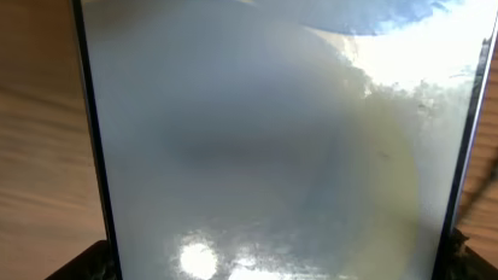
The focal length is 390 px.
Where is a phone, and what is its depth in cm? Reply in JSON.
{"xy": [287, 25], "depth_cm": 6.9}
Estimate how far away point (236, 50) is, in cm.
7.1
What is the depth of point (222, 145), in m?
0.077
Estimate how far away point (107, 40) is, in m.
0.071
